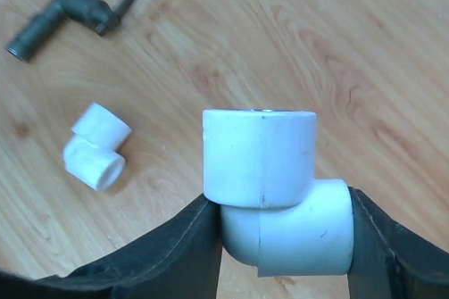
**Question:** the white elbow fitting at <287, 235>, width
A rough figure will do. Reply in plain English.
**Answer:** The width of the white elbow fitting at <287, 235> is 5 centimeters.

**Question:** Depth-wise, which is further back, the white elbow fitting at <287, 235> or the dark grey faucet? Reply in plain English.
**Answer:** Of the white elbow fitting at <287, 235> and the dark grey faucet, the more distant from the viewpoint is the dark grey faucet.

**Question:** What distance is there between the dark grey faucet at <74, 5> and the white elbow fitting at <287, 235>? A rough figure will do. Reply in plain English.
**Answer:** The straight-line distance between the dark grey faucet at <74, 5> and the white elbow fitting at <287, 235> is 34 centimeters.

